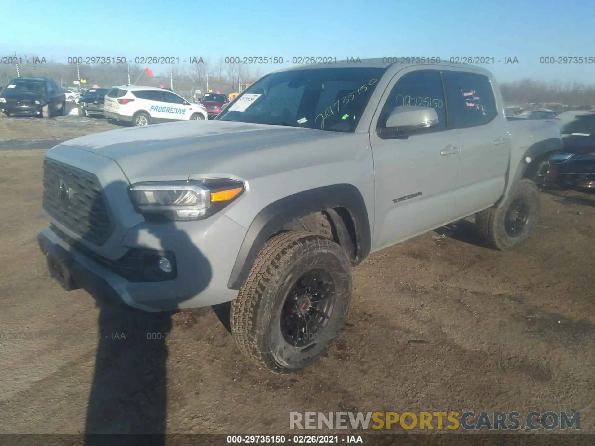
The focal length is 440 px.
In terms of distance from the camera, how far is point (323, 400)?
2635mm

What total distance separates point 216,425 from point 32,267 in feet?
9.46

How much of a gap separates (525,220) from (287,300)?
370 centimetres

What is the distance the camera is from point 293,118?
3.59m

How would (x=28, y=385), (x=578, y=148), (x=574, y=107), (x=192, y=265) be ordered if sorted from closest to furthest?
(x=192, y=265) < (x=28, y=385) < (x=578, y=148) < (x=574, y=107)

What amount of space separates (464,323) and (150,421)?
2.41 metres

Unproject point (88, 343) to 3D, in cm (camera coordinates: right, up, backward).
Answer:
(-148, -85, -314)

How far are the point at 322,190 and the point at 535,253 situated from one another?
11.6ft

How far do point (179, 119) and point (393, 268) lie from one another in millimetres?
15547

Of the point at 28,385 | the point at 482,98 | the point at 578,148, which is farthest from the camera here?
the point at 578,148

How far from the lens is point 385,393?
270 cm

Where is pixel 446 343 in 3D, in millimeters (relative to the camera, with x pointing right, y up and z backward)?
(1086, -884, -3240)

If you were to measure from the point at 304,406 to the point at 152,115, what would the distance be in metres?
17.2

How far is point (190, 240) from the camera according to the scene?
225 cm

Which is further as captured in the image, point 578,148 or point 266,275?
point 578,148

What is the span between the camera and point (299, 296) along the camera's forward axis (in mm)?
2863

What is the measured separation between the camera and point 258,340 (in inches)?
102

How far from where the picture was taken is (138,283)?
7.78 ft

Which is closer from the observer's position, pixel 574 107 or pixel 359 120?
pixel 359 120

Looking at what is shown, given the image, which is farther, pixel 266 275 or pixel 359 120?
pixel 359 120

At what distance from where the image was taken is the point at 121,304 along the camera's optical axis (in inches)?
93.9

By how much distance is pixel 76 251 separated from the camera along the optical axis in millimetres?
2715

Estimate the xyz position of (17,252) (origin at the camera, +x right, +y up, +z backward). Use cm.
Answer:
(-290, -31, -459)
